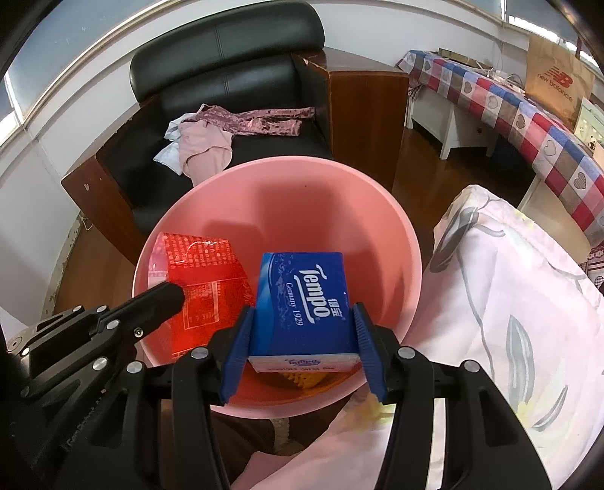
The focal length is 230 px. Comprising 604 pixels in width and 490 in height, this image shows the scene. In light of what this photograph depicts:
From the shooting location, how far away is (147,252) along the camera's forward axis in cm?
17.2

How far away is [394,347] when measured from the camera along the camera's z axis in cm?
8.2

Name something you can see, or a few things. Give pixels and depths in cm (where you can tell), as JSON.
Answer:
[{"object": "pink plastic basin", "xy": [302, 196], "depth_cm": 24.9}, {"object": "blue Tempo tissue pack", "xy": [302, 302], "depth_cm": 12.0}, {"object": "floral cushion", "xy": [510, 320]}]

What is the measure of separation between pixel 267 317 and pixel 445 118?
4.122ft

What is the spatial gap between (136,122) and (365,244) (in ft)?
2.455

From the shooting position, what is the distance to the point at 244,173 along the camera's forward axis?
22.7 cm

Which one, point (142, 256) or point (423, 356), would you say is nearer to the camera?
point (423, 356)

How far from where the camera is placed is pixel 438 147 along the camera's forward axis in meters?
1.077

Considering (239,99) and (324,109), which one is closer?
(324,109)

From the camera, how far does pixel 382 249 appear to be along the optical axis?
0.660ft

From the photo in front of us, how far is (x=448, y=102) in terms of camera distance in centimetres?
78.3

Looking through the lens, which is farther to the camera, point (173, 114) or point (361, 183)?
point (173, 114)

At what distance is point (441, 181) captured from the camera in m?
0.923

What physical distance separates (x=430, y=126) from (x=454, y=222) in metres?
1.178

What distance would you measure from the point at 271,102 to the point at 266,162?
68.3 cm

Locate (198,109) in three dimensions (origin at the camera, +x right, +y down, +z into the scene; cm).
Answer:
(-39.0, -51.8, 68.7)

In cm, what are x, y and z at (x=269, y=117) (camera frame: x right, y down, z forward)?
(-10.0, -39.0, 60.3)

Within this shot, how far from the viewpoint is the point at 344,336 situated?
107mm
